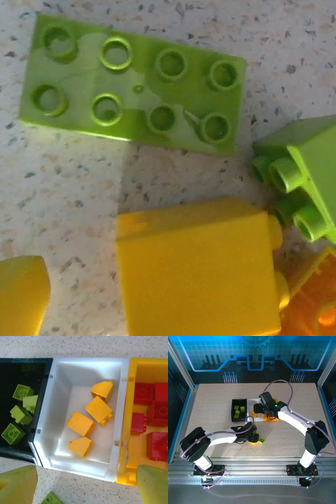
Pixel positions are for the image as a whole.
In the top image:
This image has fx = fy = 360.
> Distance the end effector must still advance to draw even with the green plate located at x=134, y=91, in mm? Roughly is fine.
33 mm
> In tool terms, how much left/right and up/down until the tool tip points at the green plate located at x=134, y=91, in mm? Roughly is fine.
Left by 20 mm / up by 39 mm
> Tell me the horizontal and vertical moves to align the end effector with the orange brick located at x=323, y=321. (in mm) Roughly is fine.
Right by 34 mm / down by 18 mm
